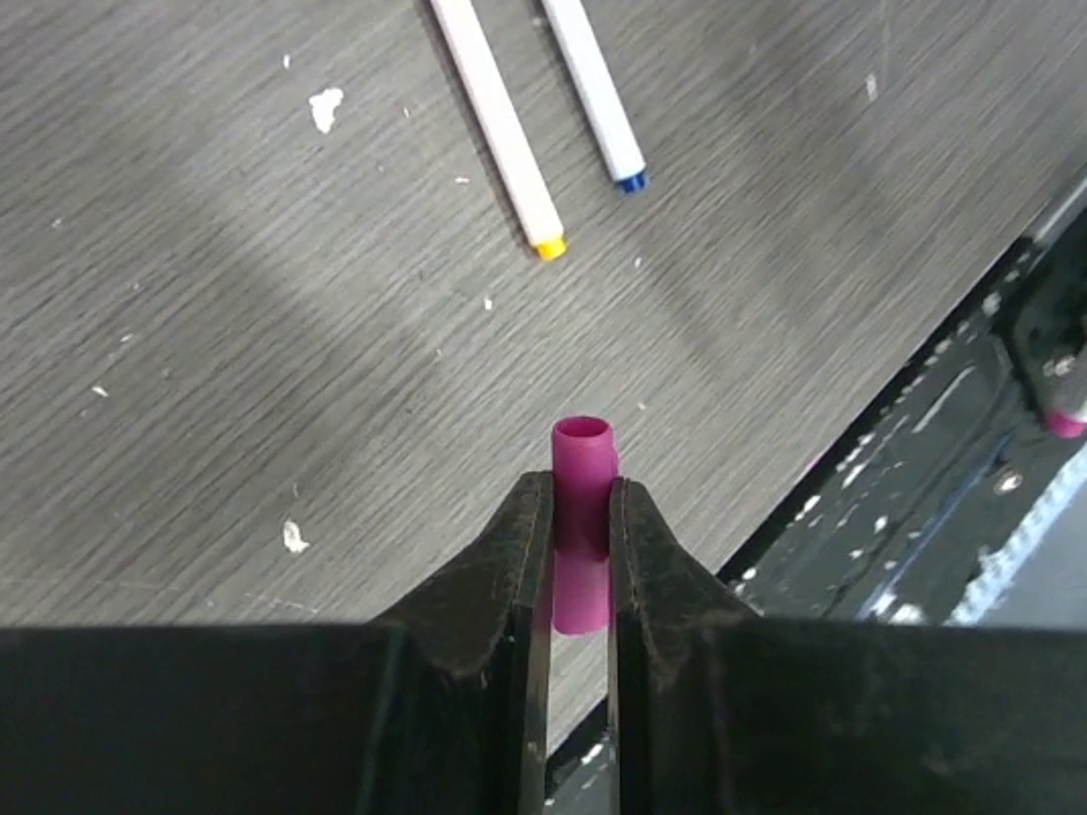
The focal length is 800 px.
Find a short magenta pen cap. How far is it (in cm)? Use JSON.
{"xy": [586, 456], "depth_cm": 13.9}
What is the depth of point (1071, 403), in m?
0.191
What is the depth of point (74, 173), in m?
0.166
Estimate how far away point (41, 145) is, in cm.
16.3
